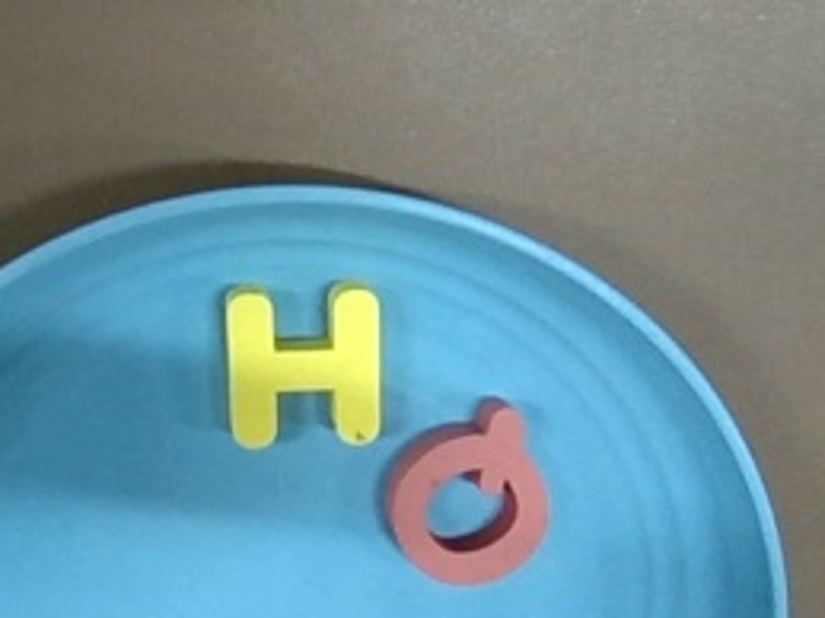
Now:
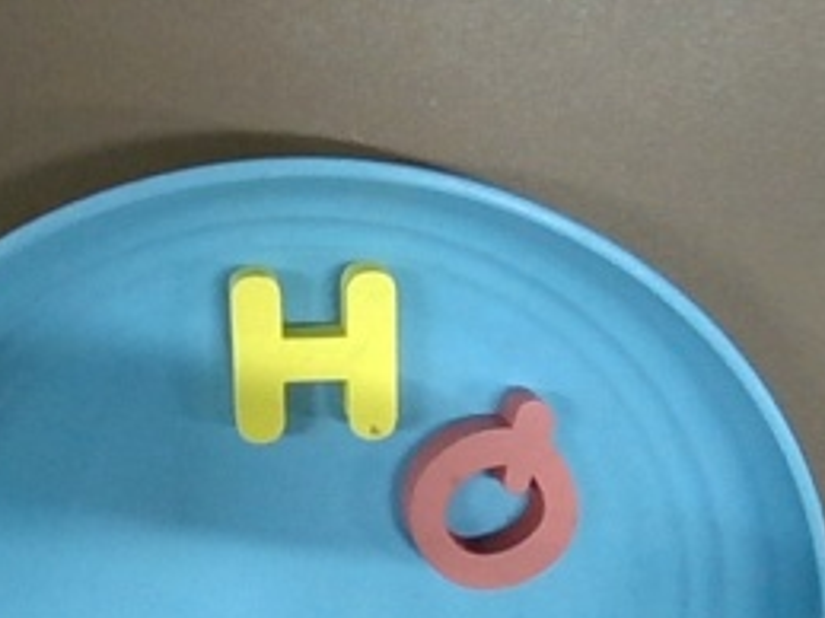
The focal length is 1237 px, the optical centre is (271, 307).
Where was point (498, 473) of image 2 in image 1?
[474, 476]
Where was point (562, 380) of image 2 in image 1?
[533, 391]
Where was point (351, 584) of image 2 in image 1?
[339, 581]
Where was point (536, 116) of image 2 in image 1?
[508, 147]
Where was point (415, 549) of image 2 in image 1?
[398, 547]
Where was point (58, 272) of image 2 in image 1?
[69, 289]
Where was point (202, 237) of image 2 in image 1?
[201, 257]
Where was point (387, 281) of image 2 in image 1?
[370, 299]
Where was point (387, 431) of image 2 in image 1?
[371, 437]
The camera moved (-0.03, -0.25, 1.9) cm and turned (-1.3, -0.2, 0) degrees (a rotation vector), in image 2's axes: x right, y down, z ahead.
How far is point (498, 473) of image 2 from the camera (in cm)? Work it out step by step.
Match in image 1: (474, 476)
Lens distortion: small
Without the rotation = (474, 476) rotated by (1.3, 0.2, 0) degrees = (478, 448)
Shift in y = 448 - 473 = -25 px
Pixels from centre = 448 - 307 = 141 px
Depth = (focal length * move down - pixels from centre * move ahead) / shift = (1237 * (-0.25) - 141 * 1.9) / (-25) = (-309.25 - 267.9) / (-25) = -577.15 / (-25) = 23.1 cm
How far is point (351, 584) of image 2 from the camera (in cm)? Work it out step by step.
Match in image 1: (339, 581)
Lens distortion: small
Without the rotation = (339, 581) rotated by (1.3, 0.2, 0) degrees = (343, 552)
Shift in y = 552 - 584 = -32 px
Pixels from centre = 552 - 307 = 245 px
Depth = (focal length * move down - pixels from centre * move ahead) / shift = (1237 * (-0.25) - 245 * 1.9) / (-32) = (-309.25 - 465.5) / (-32) = -774.75 / (-32) = 24.2 cm
